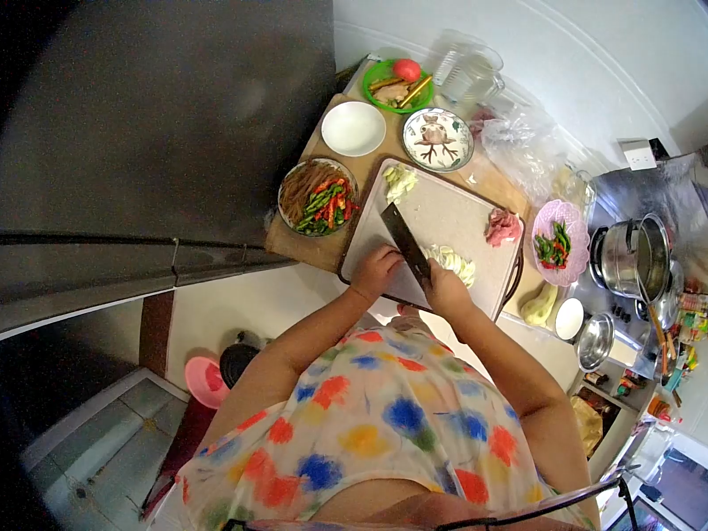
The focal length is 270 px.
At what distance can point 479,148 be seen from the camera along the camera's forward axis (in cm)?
57.3

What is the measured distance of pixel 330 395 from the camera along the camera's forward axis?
0.839ft

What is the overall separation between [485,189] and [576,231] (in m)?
0.34

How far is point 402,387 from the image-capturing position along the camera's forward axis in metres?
0.27

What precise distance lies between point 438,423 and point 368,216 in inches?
17.31

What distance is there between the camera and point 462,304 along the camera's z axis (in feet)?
1.35

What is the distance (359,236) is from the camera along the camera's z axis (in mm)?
578

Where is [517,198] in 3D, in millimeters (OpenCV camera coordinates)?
(423, -182, 605)

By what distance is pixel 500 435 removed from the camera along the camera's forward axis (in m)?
0.21

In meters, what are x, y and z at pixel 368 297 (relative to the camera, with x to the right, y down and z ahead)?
(0.027, 0.063, 0.525)

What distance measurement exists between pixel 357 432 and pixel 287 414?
0.240 ft

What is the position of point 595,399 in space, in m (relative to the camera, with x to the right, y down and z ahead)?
(1.609, 0.919, 1.123)

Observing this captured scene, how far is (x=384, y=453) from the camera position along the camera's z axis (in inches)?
7.82

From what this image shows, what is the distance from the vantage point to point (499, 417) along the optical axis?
0.23 metres

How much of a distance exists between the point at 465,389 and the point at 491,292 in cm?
39.3

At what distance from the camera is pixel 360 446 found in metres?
0.20

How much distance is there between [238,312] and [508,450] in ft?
4.98
